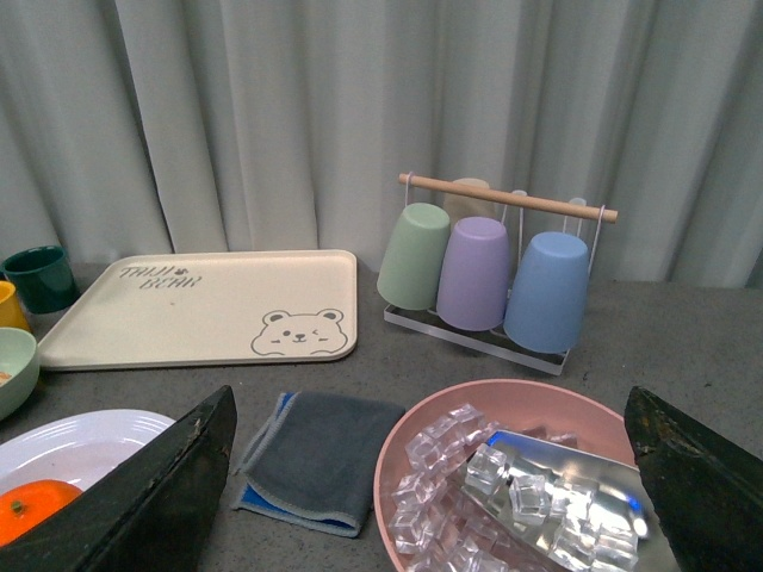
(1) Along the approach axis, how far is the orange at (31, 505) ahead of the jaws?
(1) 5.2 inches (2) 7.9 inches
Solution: 1
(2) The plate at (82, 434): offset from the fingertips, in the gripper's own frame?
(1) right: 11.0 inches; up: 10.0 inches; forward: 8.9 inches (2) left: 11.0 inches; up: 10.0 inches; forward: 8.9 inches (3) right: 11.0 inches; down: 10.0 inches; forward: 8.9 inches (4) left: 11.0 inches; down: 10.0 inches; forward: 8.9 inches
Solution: 4
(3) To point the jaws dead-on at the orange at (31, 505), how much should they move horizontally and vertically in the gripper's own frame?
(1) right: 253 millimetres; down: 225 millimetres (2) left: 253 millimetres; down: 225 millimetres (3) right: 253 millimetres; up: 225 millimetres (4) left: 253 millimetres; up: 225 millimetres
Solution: 2
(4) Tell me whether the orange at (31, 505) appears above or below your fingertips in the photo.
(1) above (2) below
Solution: 2
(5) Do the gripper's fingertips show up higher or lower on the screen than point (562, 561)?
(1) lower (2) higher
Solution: 2
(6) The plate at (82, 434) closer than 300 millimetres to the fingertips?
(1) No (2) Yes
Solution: 1
